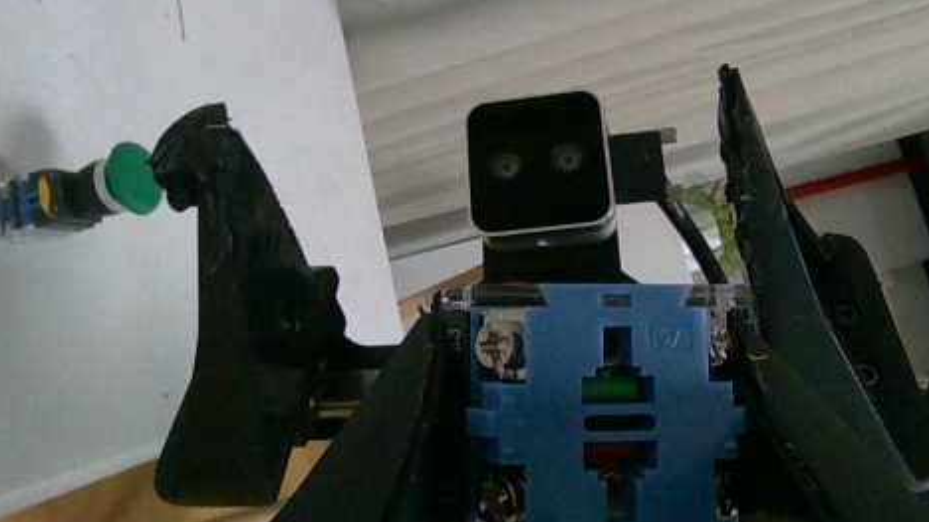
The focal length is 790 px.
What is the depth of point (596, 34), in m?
1.126
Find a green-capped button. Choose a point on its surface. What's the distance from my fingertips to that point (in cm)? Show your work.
Where the fingertips would meet: at (573, 319), depth ≈ 10.2 cm
Green-capped button: at (130, 179), depth ≈ 39.3 cm
Ahead = object depth − fingertip depth = 39.3 − 10.2 = 29.1 cm
Right of the fingertips ≈ -19.5 cm
Down from the fingertips ≈ -0.8 cm
Straight-line distance = √(ahead² + right² + down²) = √(29.1² + (-19.5)² + (-0.8)²) = 35.0 cm
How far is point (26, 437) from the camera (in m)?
0.381
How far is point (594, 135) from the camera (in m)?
0.211
